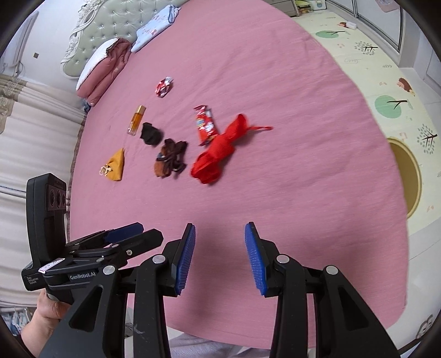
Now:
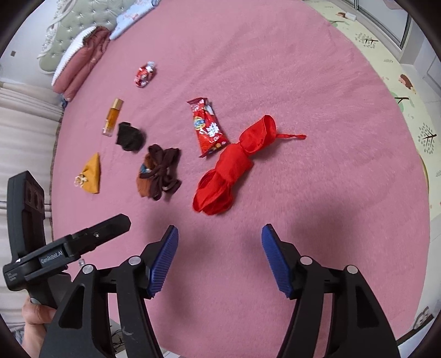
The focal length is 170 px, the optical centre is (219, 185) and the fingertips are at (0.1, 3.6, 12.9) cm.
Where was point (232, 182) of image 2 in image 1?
[217, 158]
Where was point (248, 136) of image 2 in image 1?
[229, 129]
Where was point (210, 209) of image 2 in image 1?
[202, 176]
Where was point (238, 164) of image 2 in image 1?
[222, 147]
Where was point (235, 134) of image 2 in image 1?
[224, 130]
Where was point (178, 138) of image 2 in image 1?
[187, 134]
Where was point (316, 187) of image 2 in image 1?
[278, 162]
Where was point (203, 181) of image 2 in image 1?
[198, 158]
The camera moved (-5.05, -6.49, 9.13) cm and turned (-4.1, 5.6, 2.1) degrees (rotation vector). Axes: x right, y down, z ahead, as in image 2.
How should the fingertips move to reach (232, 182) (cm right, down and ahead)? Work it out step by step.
Same point in image 1: (217, 158)
Lens distortion: small
With the camera's turn undone = (217, 158) rotated by (4.1, -5.6, -2.1) degrees = (199, 146)
Shift in y = 146 - 182 = -36 px
Pixels from centre = 146 - 185 = -39 px
Depth = (focal length * move down - pixels from centre * move ahead) / shift = (170 * (-6.49) - (-39) * 9.13) / (-36) = (-1103.3 - (-356.07)) / (-36) = -747.23 / (-36) = 20.8 cm
Right of the camera = (x - centre x) * depth / focal length = (232 - 219) * 20.8 / 170 = 1.6 cm
Down from the camera = (y - centre y) * depth / focal length = (182 - 185) * 20.8 / 170 = -0.4 cm
Offset = (right, down, depth) - fingertips = (1.6, -0.4, 20.8) - (0.1, 3.6, 12.9) = (1.5, -4.0, 7.9) cm
Would the fingertips close on that exact spot? no
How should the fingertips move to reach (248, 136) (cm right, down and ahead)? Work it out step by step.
Same point in image 1: (229, 129)
Lens distortion: small
With the camera's turn undone = (229, 129) rotated by (4.1, -5.6, -2.1) degrees = (210, 115)
Shift in x = 210 - 248 = -38 px
Pixels from centre = 210 - 219 = -9 px
Depth = (focal length * move right - pixels from centre * move ahead) / shift = (170 * (-5.05) - (-9) * 9.13) / (-38) = (-858.5 - (-82.17)) / (-38) = -776.33 / (-38) = 20.4 cm
Right of the camera ~ 3.6 cm
Down from the camera ~ -6.1 cm
Offset = (right, down, depth) - fingertips = (3.6, -6.1, 20.4) - (0.1, 3.6, 12.9) = (3.5, -9.7, 7.5) cm
Would the fingertips close on that exact spot? no
